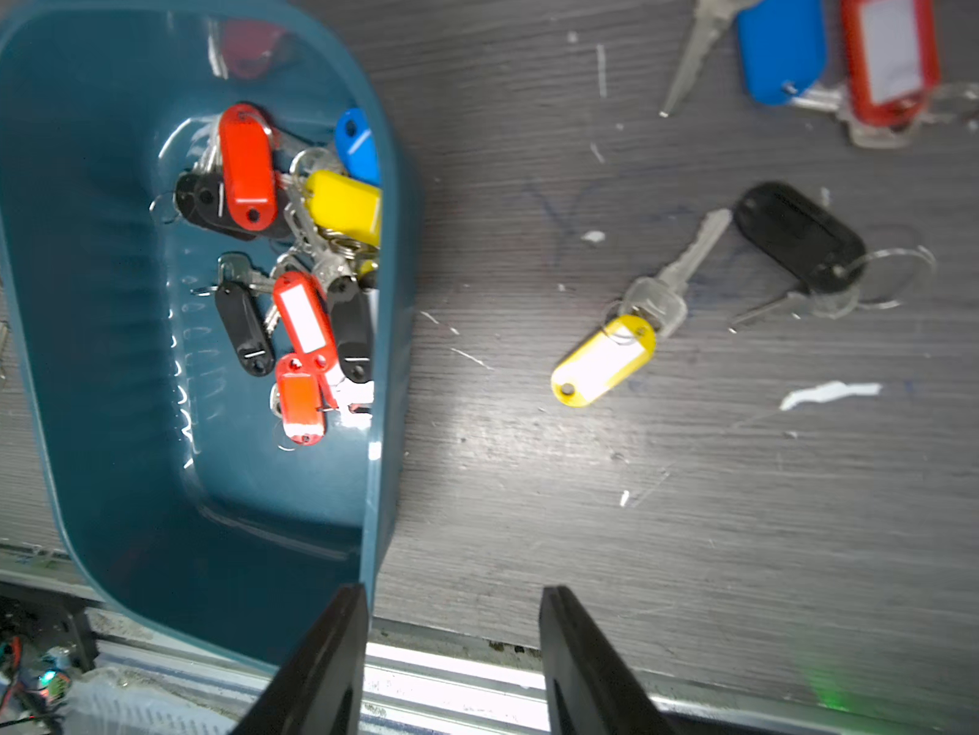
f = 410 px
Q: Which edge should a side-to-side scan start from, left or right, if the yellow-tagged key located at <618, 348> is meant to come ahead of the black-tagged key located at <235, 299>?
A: right
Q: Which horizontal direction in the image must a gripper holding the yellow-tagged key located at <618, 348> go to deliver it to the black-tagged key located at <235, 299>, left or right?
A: left
